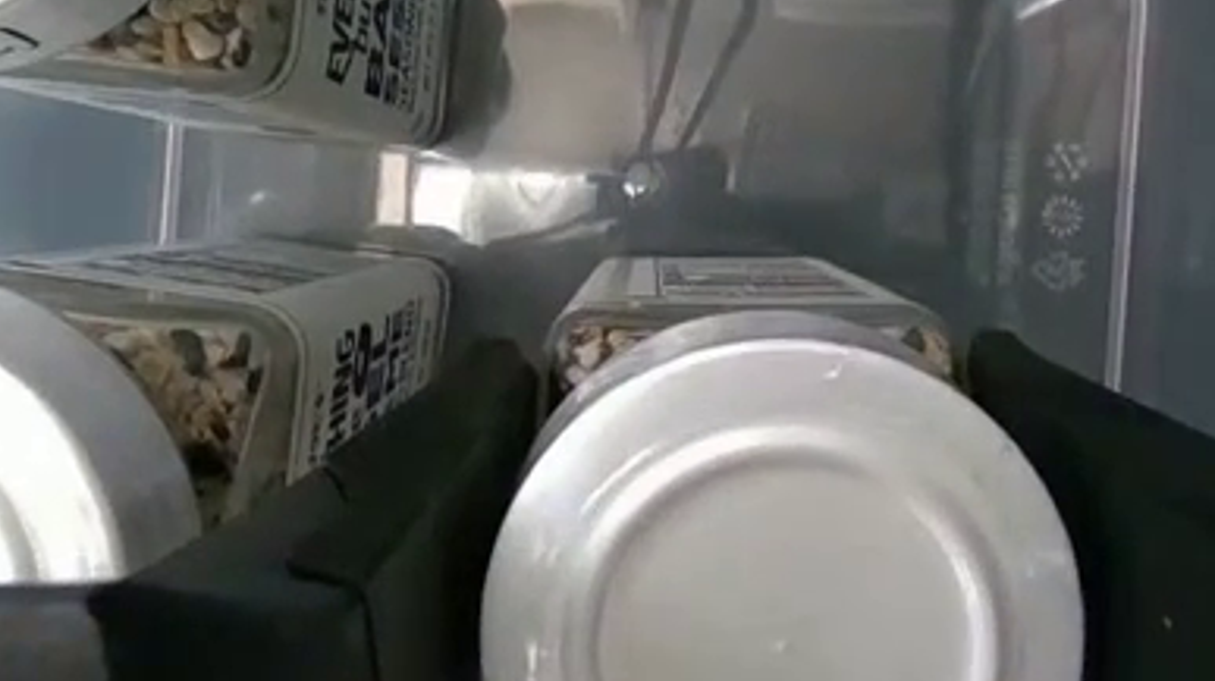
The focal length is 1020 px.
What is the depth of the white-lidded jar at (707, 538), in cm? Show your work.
Real size ≈ 4.1 cm
Edge pixels: (497, 538), (1069, 538)
Size in the image = 1069 − 497 = 572 px
Depth = focal length × real size / size in the image = 1020 × 4.1 / 572 = 7.3 cm
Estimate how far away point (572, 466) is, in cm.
7.3
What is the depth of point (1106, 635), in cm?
7.5
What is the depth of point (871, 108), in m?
0.183
